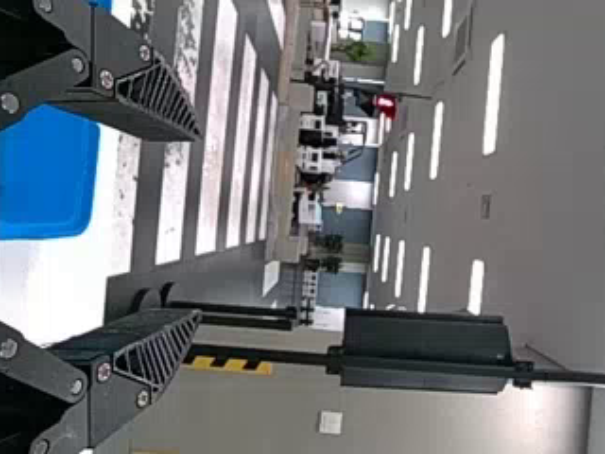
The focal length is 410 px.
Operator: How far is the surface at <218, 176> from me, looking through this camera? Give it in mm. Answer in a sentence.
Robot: From where the picture was taken, the surface at <218, 176> is about 3743 millimetres away.
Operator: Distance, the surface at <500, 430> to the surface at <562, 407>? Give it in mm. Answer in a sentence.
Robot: Measured point to point, the surface at <500, 430> and the surface at <562, 407> are 393 millimetres apart.
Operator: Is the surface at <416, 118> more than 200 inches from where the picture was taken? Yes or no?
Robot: Yes.
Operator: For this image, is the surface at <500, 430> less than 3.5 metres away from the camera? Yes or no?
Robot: Yes.
